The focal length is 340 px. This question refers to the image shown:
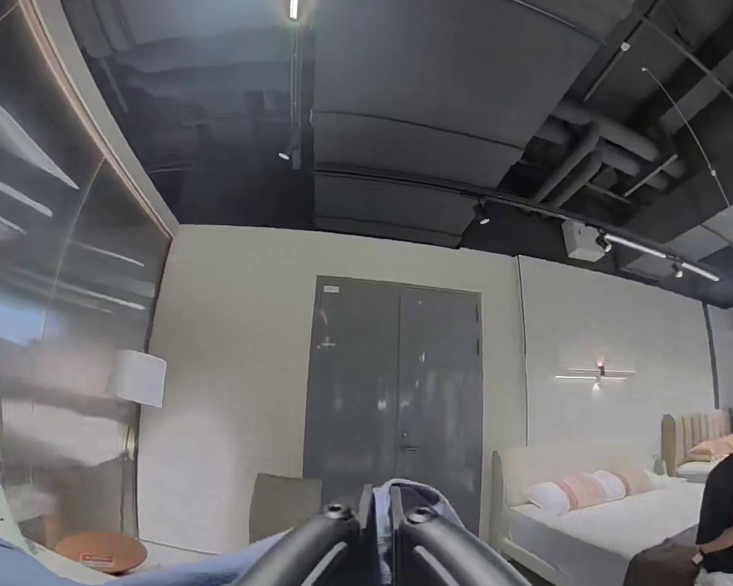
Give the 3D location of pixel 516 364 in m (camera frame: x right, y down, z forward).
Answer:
(1.326, 0.612, 2.803)

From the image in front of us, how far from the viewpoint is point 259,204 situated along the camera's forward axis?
3071 millimetres

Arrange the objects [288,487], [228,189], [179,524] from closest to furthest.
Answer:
[288,487], [179,524], [228,189]

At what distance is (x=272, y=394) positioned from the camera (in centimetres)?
247.2

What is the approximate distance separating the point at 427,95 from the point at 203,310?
2.257 m

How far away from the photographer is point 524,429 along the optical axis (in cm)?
260.1

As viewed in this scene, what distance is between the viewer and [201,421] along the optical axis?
7.575 feet

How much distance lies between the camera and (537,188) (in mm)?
3147

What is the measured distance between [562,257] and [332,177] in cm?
254.7

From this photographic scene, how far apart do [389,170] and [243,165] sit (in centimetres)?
173.4

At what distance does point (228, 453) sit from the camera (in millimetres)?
2252

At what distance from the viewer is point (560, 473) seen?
7.285 feet

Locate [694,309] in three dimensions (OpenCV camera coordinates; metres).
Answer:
(4.665, 0.036, 3.413)

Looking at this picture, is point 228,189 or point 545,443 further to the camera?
point 228,189

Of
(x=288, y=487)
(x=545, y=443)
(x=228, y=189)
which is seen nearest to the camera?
(x=288, y=487)

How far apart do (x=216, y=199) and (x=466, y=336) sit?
263.1 cm

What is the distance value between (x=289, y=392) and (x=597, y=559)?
7.613 ft

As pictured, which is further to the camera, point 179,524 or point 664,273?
point 664,273

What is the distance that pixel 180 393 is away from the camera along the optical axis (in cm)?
236.6

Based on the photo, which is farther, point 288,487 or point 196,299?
point 196,299

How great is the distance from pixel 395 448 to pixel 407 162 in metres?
2.087

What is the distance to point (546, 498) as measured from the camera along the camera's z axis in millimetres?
1934

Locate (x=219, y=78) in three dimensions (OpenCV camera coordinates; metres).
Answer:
(-1.170, -1.731, 2.278)
